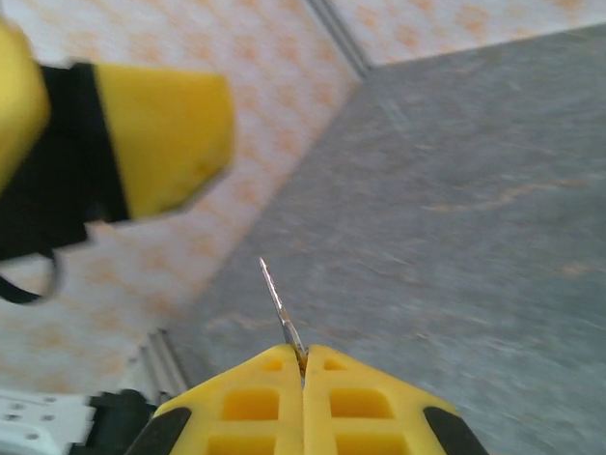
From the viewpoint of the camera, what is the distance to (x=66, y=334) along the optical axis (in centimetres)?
67.5

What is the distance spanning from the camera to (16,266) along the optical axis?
606 millimetres

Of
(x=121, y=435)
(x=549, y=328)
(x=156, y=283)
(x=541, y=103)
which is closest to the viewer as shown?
(x=549, y=328)

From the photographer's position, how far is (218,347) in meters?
0.590

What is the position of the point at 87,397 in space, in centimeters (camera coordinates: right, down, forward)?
(-23.5, 18.5, 41.0)

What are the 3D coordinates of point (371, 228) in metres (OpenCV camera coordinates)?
(0.095, 0.001, 0.525)

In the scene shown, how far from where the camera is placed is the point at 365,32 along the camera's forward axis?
794mm

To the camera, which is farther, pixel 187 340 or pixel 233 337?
pixel 187 340

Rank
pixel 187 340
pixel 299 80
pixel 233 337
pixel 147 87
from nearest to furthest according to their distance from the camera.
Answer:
pixel 147 87 < pixel 233 337 < pixel 187 340 < pixel 299 80

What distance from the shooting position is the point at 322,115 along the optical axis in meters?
0.857

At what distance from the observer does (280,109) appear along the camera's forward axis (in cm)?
80.1

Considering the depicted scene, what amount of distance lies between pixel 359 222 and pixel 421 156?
5.15 inches

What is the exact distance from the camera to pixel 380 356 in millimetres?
398

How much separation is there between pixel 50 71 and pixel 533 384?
366mm

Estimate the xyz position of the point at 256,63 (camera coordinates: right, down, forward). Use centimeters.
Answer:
(-9.4, -32.9, 75.1)

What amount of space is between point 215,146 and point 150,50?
642 mm

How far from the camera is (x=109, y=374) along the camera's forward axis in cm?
73.0

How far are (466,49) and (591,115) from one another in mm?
293

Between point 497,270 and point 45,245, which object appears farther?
point 497,270

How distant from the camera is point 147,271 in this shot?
0.727 meters

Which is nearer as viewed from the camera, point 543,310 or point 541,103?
point 543,310

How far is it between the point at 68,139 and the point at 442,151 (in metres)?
0.481

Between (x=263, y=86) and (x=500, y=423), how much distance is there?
0.691m
